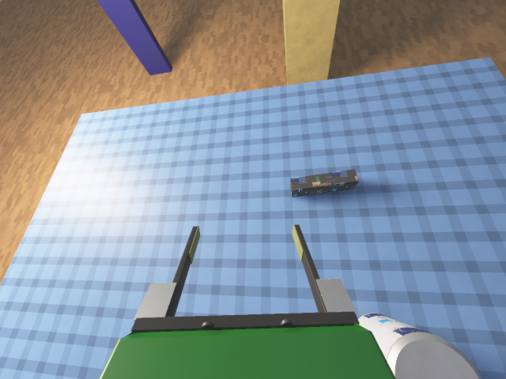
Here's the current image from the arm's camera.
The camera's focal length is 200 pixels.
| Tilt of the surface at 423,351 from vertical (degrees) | 90° |
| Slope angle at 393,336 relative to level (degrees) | 90° |
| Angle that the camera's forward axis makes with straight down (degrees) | 26° |
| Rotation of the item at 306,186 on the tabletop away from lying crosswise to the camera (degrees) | 4° |
